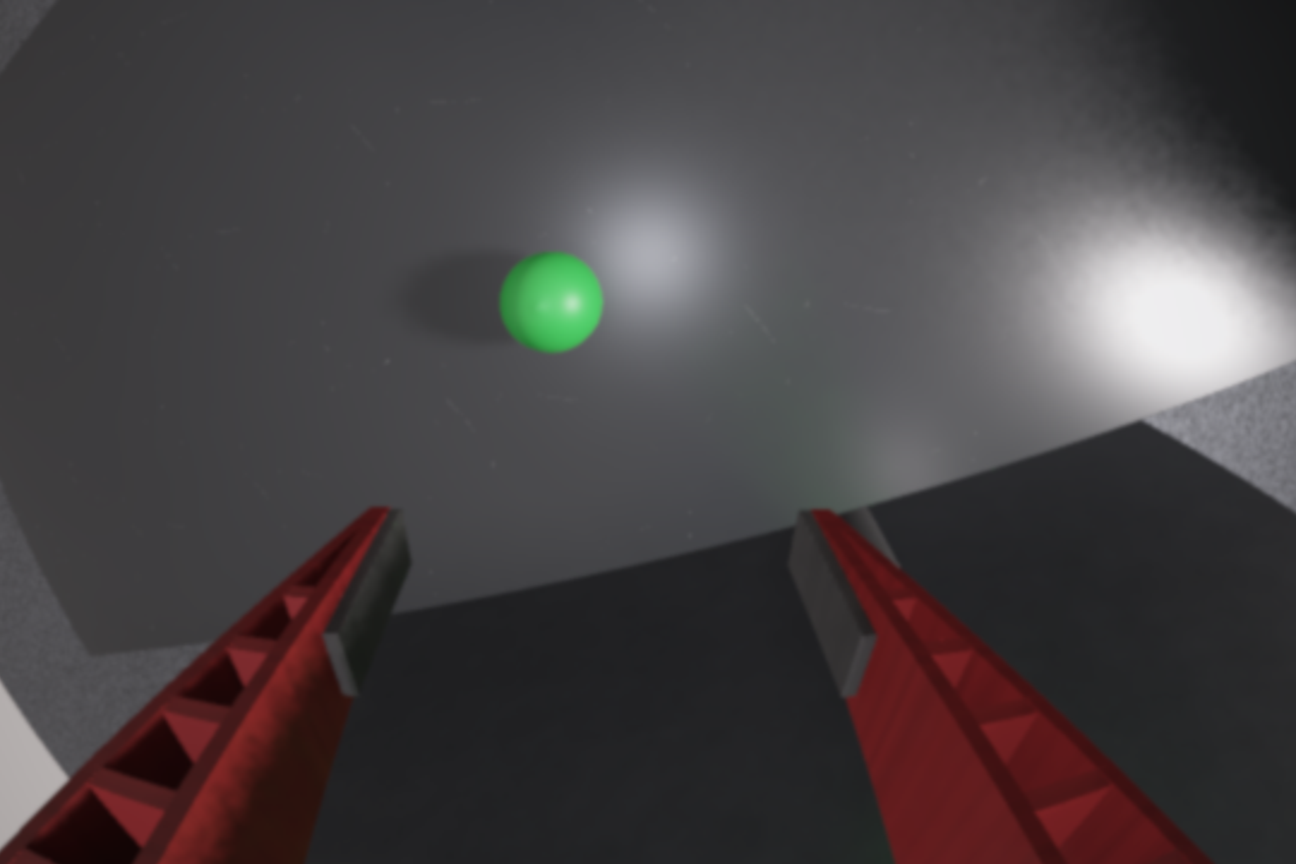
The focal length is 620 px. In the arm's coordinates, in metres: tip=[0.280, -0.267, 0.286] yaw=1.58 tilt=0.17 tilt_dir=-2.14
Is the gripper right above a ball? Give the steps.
Ball: pixel (550, 301)
Where the gripper would land: (674, 303)
Gap right in the image ~ -0.072 m
Gap up in the image ~ 0.007 m
Image right, in the arm's axes = (cos(yaw), sin(yaw)) = (cos(1.58), sin(1.58)) = (-0.009, 1.000)
Image up, in the arm's axes = (-sin(yaw), cos(yaw)) = (-1.000, -0.009)
Move = gap right * image right + gap up * image up = -0.072 * (-0.009, 1.000) + 0.007 * (-1.000, -0.009) = (-0.006, -0.072) m
Target = tip + move = (0.280, -0.267) + (-0.006, -0.072) = (0.274, -0.339) m
Distance to move = sqrt((-0.006)**2 + (-0.072)**2) = 0.072 m
Lined up (within 0.02 m)? 0.072 >= 0.02, so no
